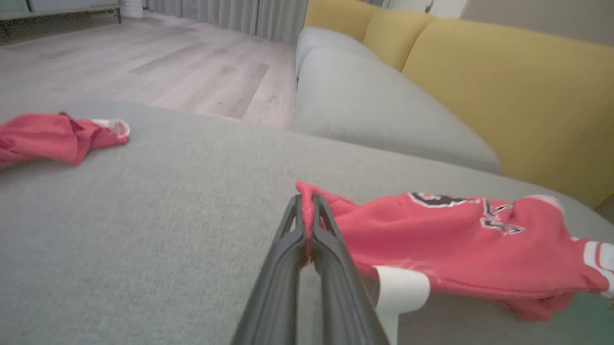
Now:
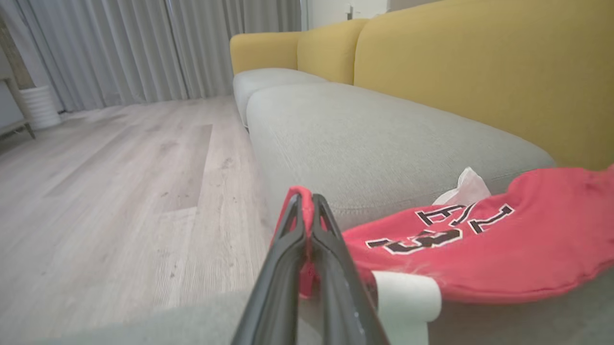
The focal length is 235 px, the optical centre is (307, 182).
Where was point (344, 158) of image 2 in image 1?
[355, 105]
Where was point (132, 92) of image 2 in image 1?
[209, 11]
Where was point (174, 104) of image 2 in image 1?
[241, 35]
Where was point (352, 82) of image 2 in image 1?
[401, 69]
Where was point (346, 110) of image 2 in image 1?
[376, 83]
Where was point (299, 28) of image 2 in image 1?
[380, 4]
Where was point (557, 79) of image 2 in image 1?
[529, 110]
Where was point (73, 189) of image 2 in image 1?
[151, 74]
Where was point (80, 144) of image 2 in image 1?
[158, 42]
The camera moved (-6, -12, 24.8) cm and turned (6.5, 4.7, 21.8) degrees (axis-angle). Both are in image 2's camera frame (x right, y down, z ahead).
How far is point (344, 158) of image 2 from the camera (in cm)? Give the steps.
In image 1: (355, 105)
Lens distortion: small
Corrected for the turn = (355, 105) rotated by (-6.5, -4.7, -21.8) degrees = (309, 125)
Parallax in x = 309 - 344 = -35 px
Pixels from centre = 309 - 307 = 2 px
Depth = (focal length × move right - pixels from centre × move ahead) / parallax = (235 × (-6) - 2 × 24.8) / (-35) = (-1410 - 49.6) / (-35) = -1459.6 / (-35) = 41.7 cm
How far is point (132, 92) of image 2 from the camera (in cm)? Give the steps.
In image 1: (209, 11)
Lens distortion: small
Corrected for the turn = (209, 11) rotated by (-6.5, -4.7, -21.8) degrees = (141, 91)
Parallax in x = 141 - 132 = 9 px, too small to triangulate
Estimated depth ≈ 283.9 cm
